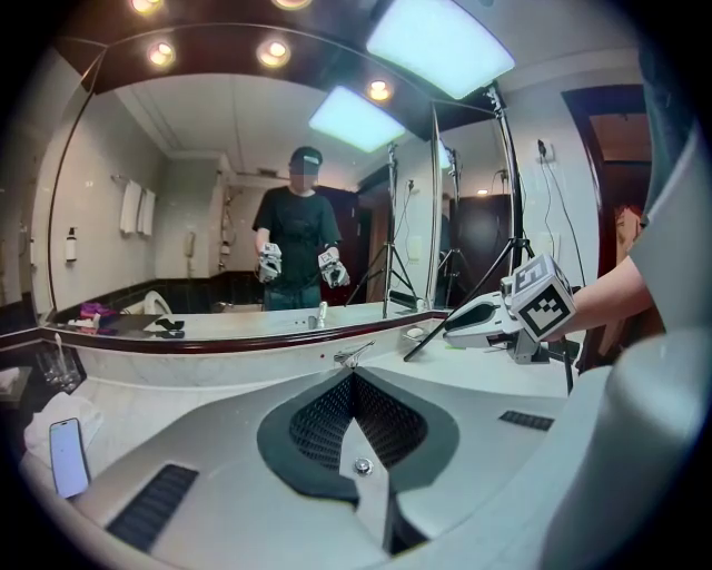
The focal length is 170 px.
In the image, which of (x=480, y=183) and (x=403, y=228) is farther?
(x=403, y=228)

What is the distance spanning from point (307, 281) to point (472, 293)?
91.9 centimetres

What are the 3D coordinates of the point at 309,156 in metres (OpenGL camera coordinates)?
(-0.265, 0.767, -0.860)

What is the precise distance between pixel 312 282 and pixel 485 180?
1224mm

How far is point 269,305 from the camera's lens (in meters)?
0.98

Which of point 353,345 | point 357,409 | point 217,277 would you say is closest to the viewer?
point 357,409

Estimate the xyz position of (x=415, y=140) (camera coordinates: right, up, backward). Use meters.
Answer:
(0.447, 1.025, -0.956)

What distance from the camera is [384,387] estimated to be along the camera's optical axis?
0.08 m

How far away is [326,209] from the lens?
1.07 meters

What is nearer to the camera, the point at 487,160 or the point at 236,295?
the point at 487,160

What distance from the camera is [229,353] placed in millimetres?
317

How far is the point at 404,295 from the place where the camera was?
3.770 ft

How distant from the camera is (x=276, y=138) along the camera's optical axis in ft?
4.06

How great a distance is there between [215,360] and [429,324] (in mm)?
734

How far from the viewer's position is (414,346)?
0.60m

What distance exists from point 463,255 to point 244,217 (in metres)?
2.30

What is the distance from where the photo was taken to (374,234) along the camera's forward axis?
2058 mm

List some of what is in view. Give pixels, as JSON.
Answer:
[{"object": "faucet", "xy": [354, 355]}]
